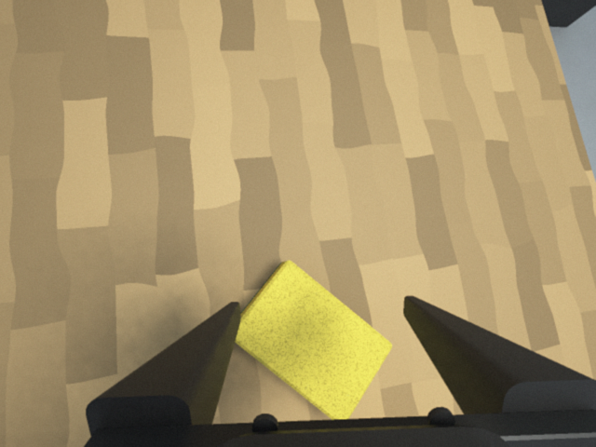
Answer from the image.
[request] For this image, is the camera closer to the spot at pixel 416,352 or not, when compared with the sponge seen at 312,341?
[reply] No
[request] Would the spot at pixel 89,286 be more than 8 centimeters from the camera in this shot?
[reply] Yes
